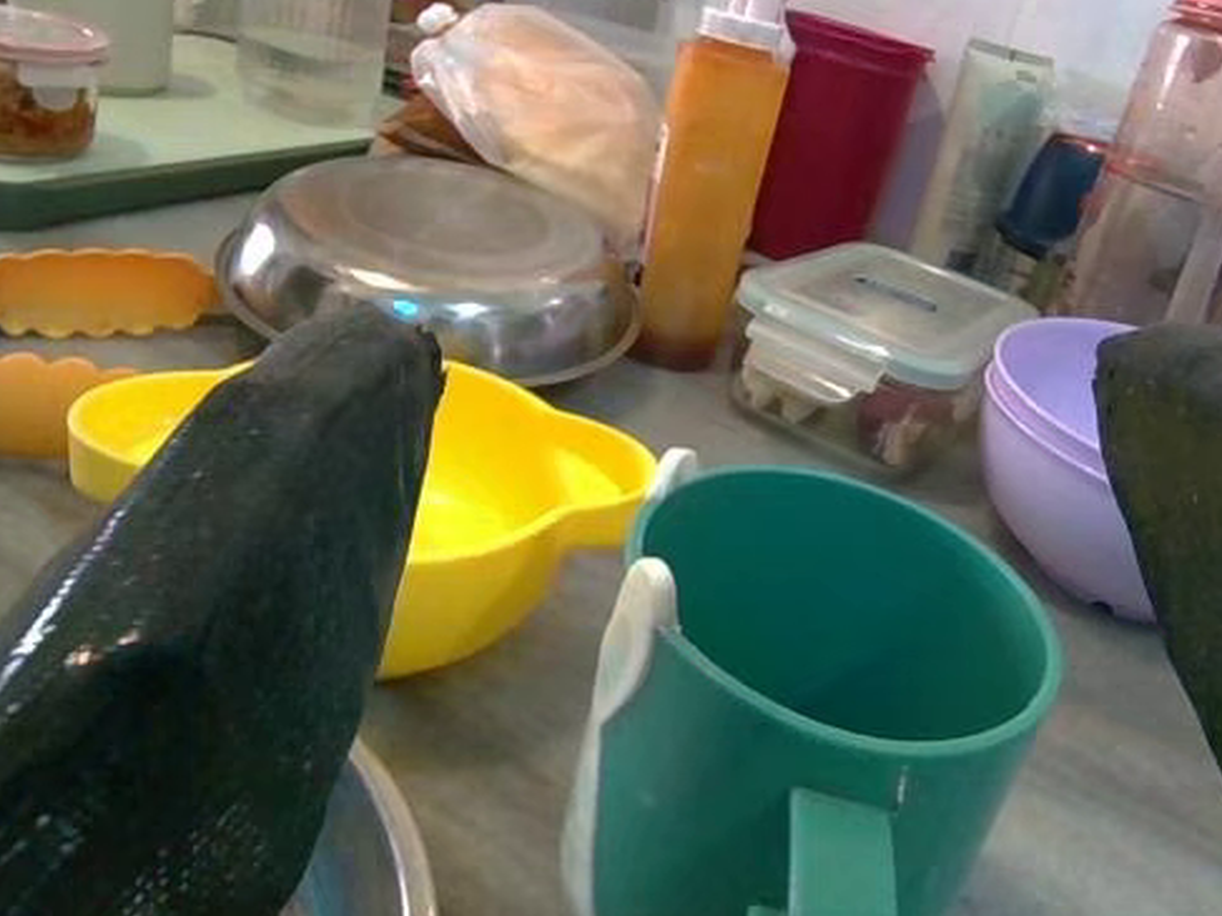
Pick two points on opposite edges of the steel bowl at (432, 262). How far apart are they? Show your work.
Actual span ≈ 16.7 cm
Opposite edges: (241, 226), (635, 301)
Span in pixels = √((635 − 241)² + (301 − 226)²) = 401 px
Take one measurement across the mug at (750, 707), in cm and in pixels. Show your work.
Actual span ≈ 7.2 cm
Opposite edges: (595, 677), (1021, 761)
Span in pixels = √((1021 − 595)² + (761 − 677)²) = 434 px
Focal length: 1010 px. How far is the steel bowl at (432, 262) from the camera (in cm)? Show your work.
Distance = focal length × actual span ÷ span in pixels = 1010 × 16.7 ÷ 401 = 42.1 cm
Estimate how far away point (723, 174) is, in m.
0.459
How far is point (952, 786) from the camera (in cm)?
15.3
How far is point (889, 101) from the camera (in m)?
0.655
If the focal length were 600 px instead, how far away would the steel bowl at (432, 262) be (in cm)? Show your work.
Distance = focal length × actual span ÷ span in pixels = 600 × 16.7 ÷ 401 = 25.0 cm
